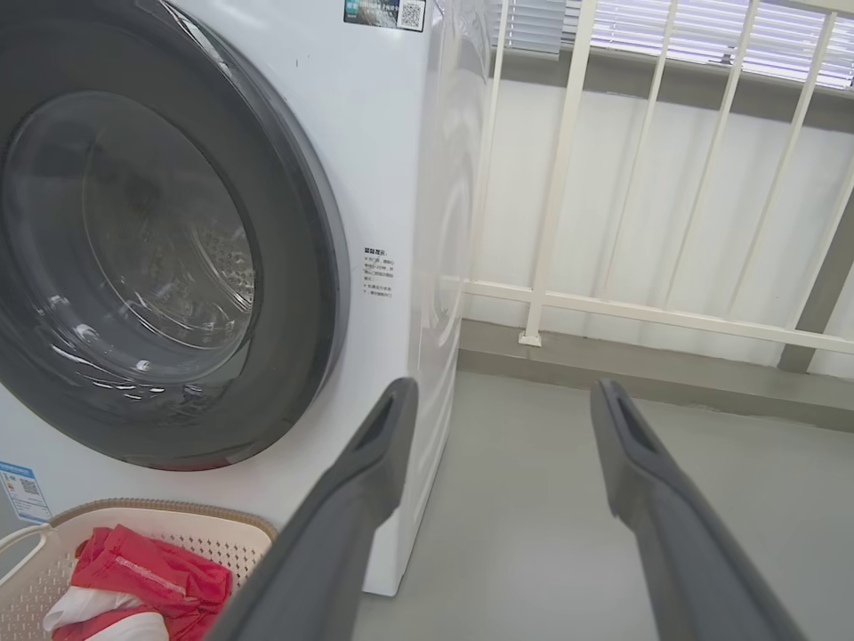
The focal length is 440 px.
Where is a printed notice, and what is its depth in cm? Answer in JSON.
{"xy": [377, 263], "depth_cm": 42.7}
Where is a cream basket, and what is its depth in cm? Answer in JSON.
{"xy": [227, 535], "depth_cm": 57.2}
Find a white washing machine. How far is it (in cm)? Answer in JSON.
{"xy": [144, 270], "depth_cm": 50.1}
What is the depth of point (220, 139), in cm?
36.7
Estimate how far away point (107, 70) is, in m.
0.363
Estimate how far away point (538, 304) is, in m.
1.365
